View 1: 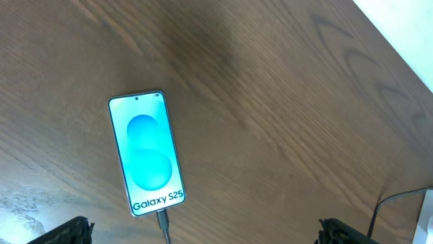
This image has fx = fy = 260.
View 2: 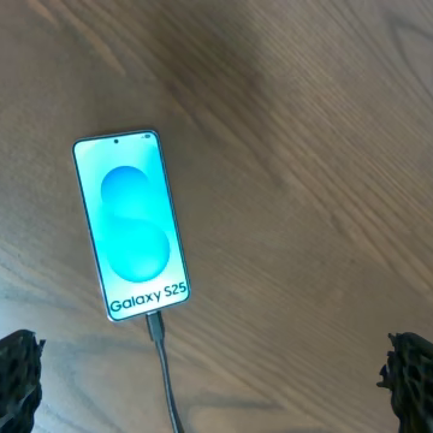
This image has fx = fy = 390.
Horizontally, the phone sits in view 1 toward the left.
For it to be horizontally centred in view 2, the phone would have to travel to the right.
